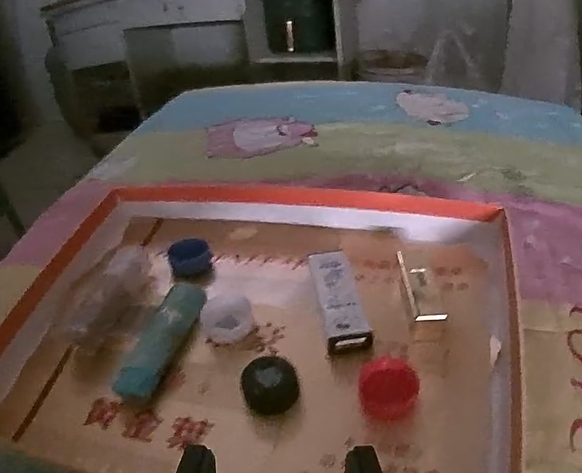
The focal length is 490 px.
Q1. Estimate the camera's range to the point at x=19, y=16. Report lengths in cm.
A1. Somewhere near 227.9 cm.

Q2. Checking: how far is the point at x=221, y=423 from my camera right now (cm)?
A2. Maybe 23.3 cm.

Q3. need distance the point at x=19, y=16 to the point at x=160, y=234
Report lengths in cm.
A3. 269.2 cm

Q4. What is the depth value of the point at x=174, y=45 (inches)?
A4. Somewhere near 78.0 in.

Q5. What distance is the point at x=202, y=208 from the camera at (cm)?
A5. About 37.4 cm.

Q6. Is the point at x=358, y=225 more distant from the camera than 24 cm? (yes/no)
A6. yes

